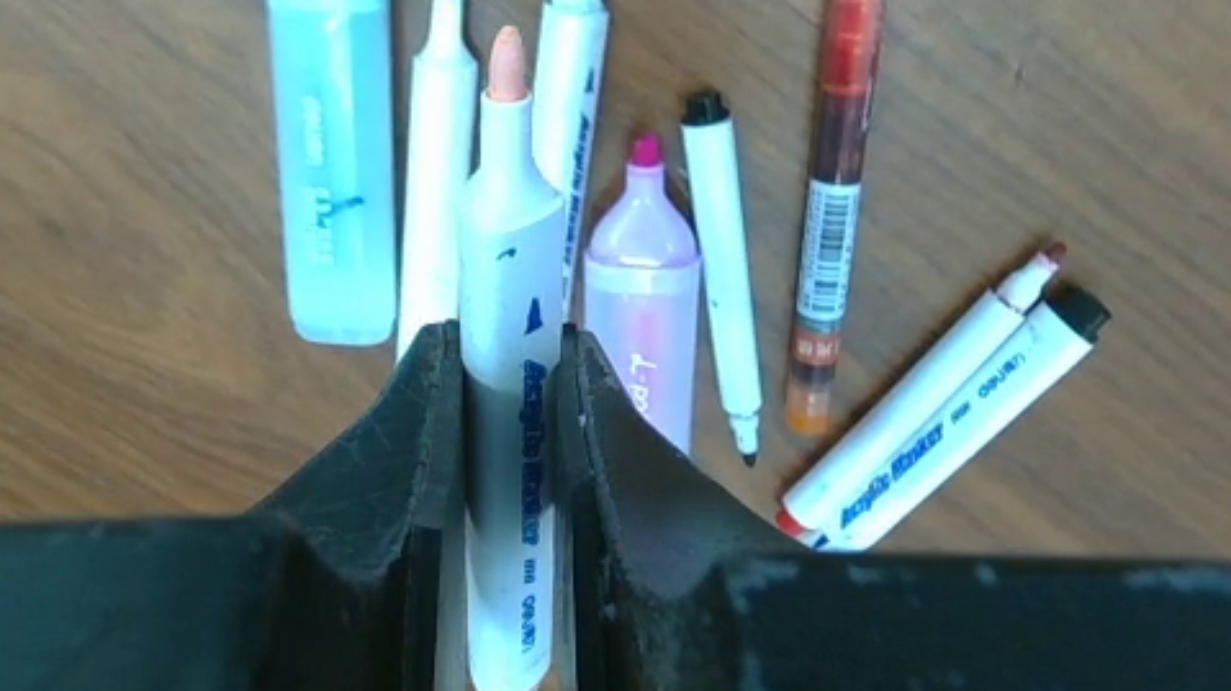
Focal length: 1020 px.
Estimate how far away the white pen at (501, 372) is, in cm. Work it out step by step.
Physical size: about 1.0 cm
Edge pixels: (466, 372), (551, 372)
Size in the image = 551 - 466 = 85 px
Distance from the camera = focal length * physical size / size in the image = 1020 * 1.0 / 85 = 12.0 cm
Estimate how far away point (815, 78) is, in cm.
19.8
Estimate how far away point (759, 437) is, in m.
0.23
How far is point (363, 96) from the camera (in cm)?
19.8
